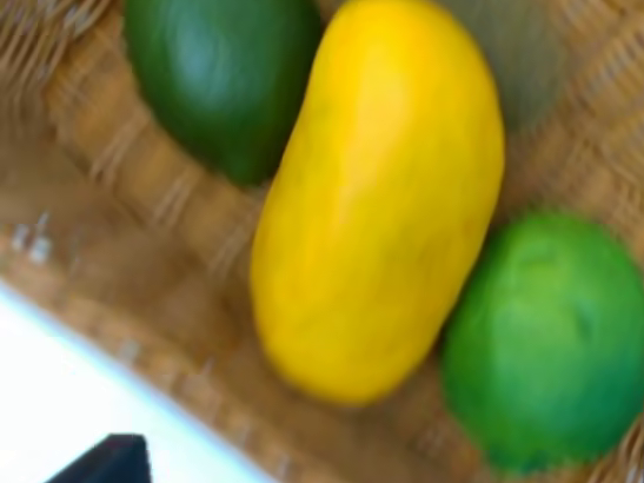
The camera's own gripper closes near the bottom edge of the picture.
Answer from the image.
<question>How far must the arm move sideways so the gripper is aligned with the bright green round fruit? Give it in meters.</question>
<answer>Right: 0.047 m.</answer>
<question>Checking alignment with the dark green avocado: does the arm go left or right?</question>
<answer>Left.</answer>
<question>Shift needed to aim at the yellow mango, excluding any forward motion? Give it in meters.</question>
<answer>Left: 0.004 m, up: 0.025 m.</answer>
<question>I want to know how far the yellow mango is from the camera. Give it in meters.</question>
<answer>Approx. 0.184 m.</answer>
